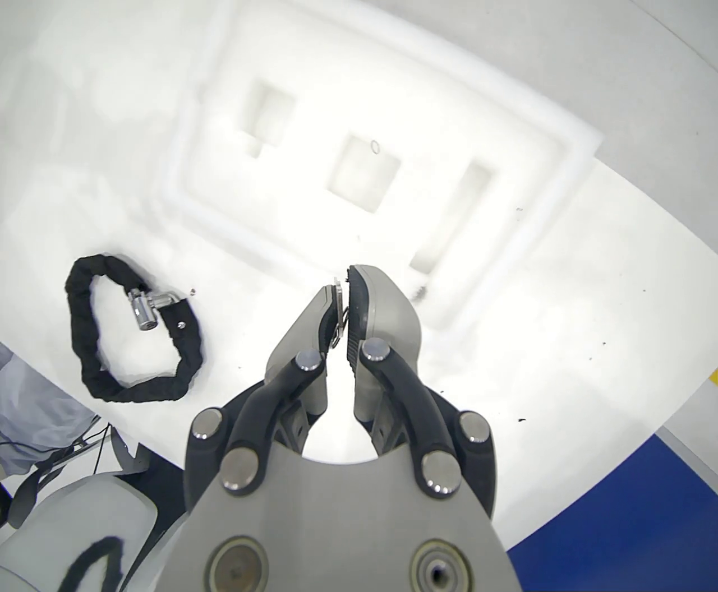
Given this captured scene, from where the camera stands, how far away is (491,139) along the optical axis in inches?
7.62

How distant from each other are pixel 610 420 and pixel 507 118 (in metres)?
0.330

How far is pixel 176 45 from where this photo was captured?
0.234 meters

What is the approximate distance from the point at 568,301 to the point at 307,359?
0.899 ft

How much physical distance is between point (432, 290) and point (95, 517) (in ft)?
2.061

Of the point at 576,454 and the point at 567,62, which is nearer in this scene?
the point at 567,62

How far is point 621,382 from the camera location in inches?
10.10

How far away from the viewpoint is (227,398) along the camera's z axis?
0.342 metres

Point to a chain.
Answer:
(90, 359)

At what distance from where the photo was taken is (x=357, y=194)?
22.3 centimetres

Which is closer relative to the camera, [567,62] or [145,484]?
[567,62]

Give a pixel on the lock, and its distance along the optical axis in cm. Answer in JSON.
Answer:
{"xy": [146, 314], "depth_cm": 28.5}

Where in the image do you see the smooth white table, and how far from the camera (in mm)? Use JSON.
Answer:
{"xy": [560, 347], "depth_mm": 259}

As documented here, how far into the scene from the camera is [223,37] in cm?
20.0

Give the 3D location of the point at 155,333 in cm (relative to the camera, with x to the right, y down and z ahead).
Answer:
(-24.9, 6.5, 33.2)

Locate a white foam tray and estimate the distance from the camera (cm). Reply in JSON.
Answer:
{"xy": [567, 141], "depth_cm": 18.1}

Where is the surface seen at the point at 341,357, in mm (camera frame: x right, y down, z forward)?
(-12, 84, 299)

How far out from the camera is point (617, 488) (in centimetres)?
27.2

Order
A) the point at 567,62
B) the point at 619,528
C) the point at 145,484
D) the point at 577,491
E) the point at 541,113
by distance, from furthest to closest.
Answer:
the point at 145,484 → the point at 577,491 → the point at 619,528 → the point at 567,62 → the point at 541,113

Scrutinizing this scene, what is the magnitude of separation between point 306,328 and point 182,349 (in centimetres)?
28.2

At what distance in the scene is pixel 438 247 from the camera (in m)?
0.224
